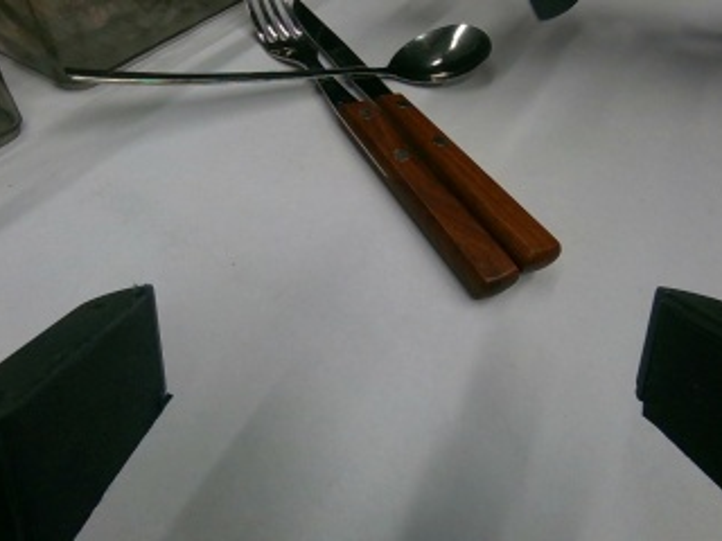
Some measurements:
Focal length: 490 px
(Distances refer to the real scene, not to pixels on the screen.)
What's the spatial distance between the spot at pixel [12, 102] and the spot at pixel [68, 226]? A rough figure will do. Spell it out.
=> Six centimetres
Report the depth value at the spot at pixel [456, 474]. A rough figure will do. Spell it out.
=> Twelve centimetres
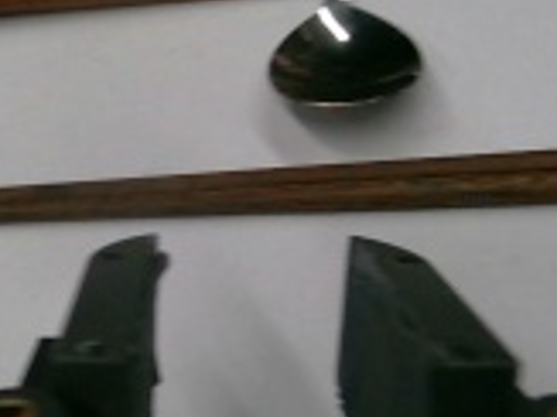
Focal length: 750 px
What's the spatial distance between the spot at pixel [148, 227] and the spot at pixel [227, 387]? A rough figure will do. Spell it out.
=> Four centimetres
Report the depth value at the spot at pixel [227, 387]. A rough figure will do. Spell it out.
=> Fourteen centimetres
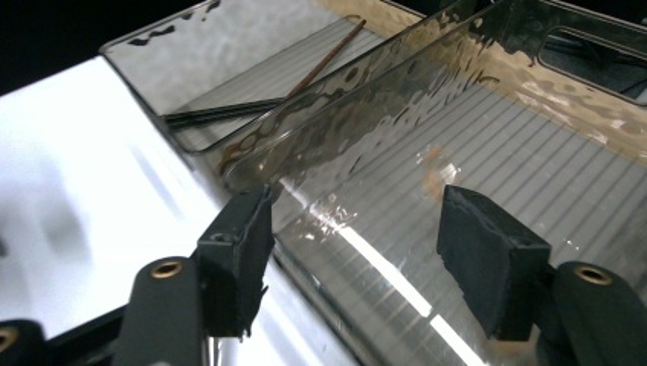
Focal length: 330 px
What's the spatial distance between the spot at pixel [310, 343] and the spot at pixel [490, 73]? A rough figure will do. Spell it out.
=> Twenty-seven centimetres
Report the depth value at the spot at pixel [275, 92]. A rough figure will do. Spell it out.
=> Thirty-two centimetres
